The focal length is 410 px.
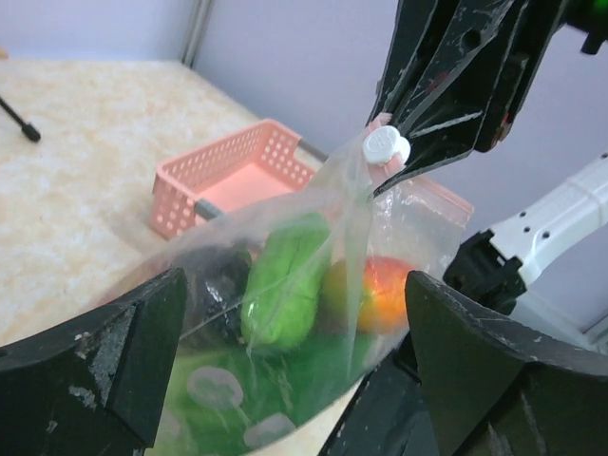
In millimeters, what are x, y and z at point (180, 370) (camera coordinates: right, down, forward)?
(-58, 68, 192)

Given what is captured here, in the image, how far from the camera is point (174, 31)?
897 millimetres

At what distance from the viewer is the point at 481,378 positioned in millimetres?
85

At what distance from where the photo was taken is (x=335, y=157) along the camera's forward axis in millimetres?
163

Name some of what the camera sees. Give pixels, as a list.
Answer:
- green cucumber (287, 285)

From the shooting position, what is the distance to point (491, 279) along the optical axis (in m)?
0.45

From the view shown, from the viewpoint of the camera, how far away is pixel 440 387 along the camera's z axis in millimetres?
108

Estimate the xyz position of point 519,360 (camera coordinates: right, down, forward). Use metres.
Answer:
(0.039, 0.024, 0.075)

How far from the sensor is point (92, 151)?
1.778 feet

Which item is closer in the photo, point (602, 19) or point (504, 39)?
point (504, 39)

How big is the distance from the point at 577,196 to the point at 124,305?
0.48m

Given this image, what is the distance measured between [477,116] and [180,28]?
878 mm

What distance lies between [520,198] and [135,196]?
0.64m

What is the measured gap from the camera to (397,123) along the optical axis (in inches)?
7.15

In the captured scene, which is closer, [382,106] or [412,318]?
[412,318]

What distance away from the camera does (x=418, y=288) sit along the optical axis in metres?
0.13

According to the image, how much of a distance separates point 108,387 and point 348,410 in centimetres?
36.2

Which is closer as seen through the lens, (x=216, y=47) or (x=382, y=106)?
(x=382, y=106)
